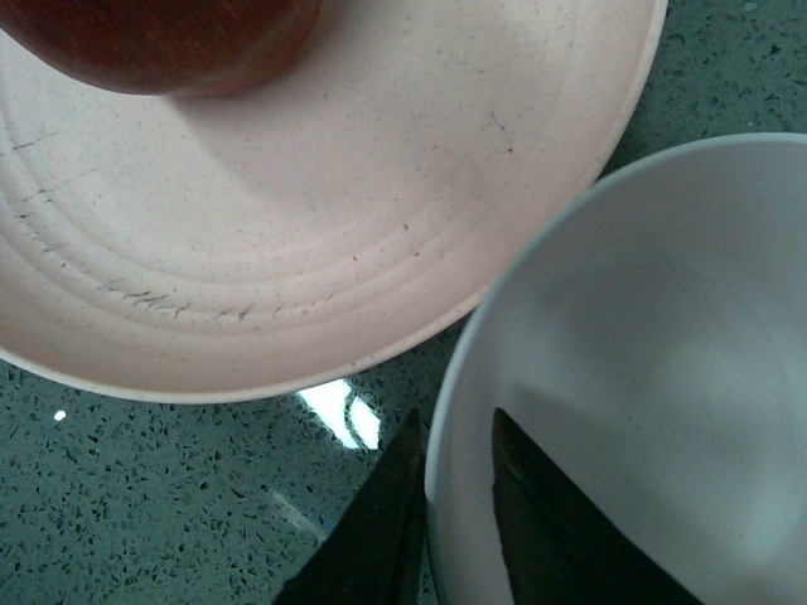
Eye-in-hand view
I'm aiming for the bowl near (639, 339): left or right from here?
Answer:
For the bowl near (639, 339), it's right.
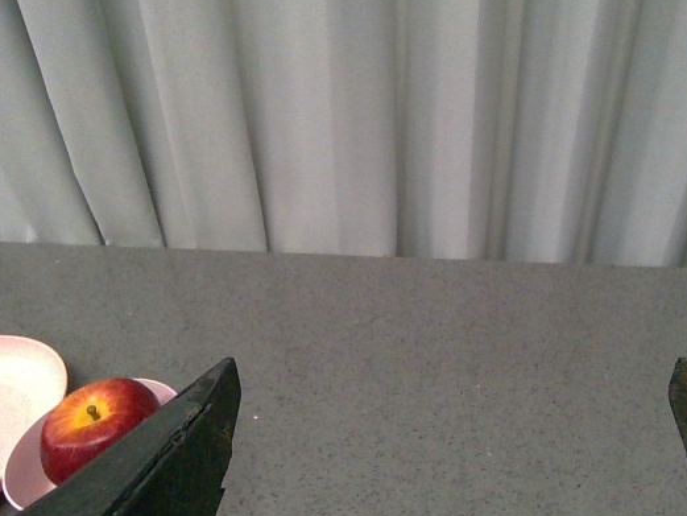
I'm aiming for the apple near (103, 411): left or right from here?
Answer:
For the apple near (103, 411), it's left.
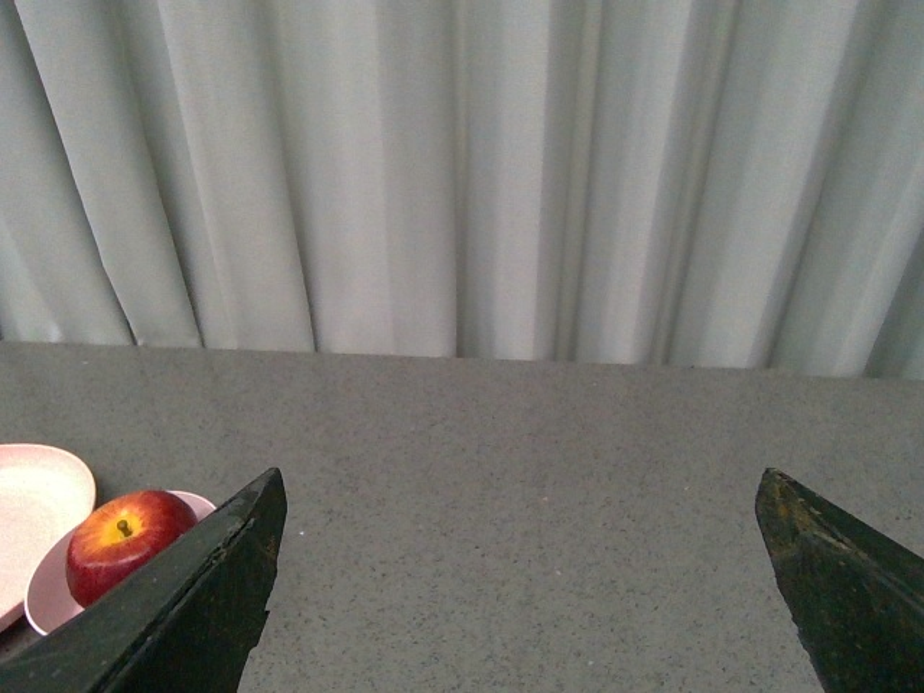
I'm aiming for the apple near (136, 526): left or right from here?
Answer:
For the apple near (136, 526), it's left.
